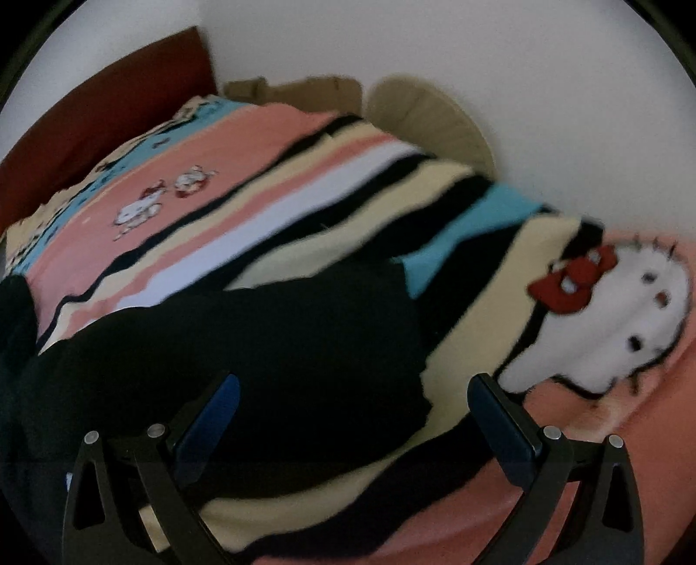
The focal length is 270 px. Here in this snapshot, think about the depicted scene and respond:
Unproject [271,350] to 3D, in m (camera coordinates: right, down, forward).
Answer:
(-0.046, 0.030, 0.144)

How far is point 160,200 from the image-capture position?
0.387 m

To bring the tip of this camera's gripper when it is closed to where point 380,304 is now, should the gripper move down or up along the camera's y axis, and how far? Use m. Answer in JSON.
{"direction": "up", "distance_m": 0.032}

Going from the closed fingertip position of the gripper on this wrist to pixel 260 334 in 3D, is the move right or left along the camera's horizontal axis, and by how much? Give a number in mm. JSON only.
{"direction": "left", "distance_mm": 56}

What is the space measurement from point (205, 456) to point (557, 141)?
1.384 feet

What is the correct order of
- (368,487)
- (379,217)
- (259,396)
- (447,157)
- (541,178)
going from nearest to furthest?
(368,487)
(259,396)
(379,217)
(541,178)
(447,157)

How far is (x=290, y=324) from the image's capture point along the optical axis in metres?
0.153

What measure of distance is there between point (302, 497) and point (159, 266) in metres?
0.289

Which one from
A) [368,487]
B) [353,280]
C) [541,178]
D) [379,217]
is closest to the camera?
[368,487]

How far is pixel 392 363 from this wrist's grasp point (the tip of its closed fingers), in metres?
0.021

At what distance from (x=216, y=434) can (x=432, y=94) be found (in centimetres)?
44.7

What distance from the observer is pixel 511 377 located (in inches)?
5.02

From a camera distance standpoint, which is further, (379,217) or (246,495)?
(379,217)

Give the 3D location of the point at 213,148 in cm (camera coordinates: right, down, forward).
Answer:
(-32.4, -34.1, 49.0)

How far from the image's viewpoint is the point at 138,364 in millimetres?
138

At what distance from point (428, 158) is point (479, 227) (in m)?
0.129

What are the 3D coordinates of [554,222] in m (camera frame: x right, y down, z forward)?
(0.173, -0.063, 0.176)

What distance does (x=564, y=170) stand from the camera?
237 mm

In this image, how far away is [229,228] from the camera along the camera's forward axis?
0.887 feet

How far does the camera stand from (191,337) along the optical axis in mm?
154

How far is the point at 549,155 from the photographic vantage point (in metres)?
0.242

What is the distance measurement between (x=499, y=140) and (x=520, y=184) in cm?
7.1

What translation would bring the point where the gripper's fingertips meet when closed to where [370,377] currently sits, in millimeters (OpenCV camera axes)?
(7, 5, 3)

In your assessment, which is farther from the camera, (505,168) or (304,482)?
(505,168)

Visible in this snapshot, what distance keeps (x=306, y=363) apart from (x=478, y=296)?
12.0 centimetres

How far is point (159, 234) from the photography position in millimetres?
310

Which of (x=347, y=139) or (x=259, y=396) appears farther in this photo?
(x=347, y=139)
